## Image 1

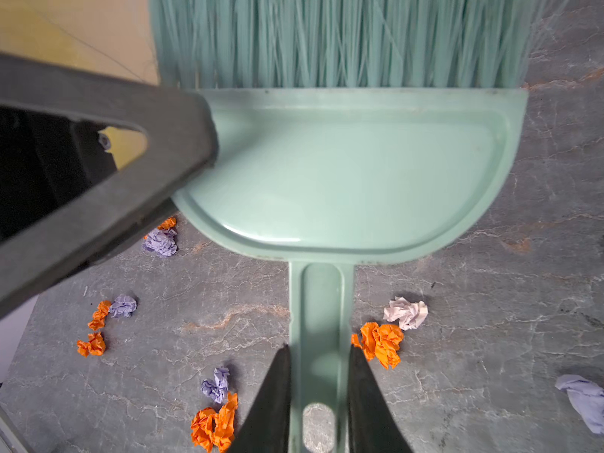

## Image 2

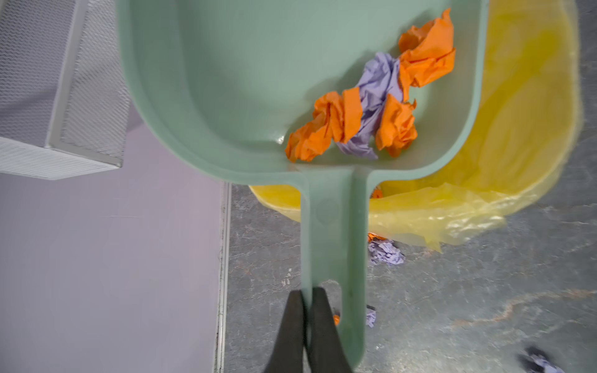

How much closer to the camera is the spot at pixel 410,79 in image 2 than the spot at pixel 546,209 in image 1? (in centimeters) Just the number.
8.6
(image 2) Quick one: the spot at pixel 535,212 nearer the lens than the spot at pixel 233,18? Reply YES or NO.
NO.
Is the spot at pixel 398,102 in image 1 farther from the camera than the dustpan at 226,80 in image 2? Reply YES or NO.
NO.
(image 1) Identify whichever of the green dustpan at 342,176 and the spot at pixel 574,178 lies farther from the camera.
spot at pixel 574,178
